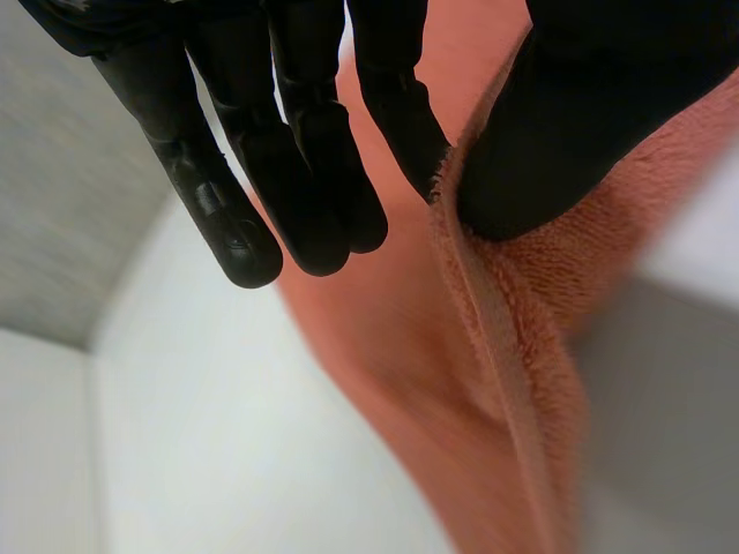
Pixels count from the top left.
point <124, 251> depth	25 in
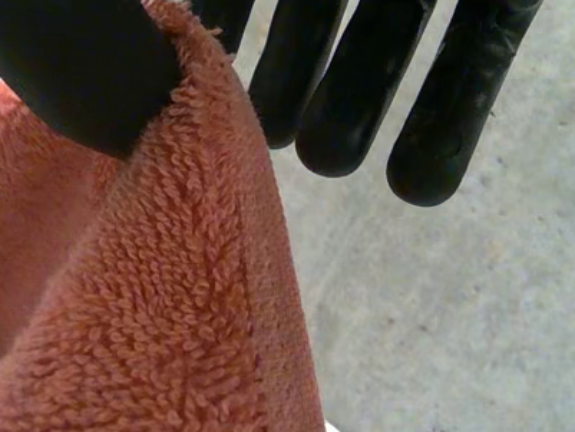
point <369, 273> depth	28 in
